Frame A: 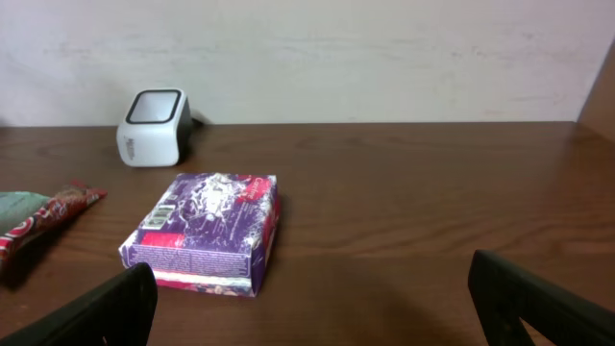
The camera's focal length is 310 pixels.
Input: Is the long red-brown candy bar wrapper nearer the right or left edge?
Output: left
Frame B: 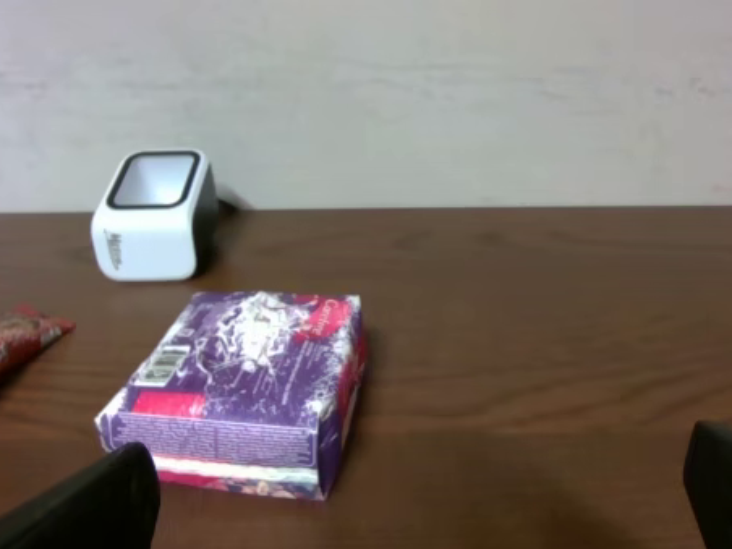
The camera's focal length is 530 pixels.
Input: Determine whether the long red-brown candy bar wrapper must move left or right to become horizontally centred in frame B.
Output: right
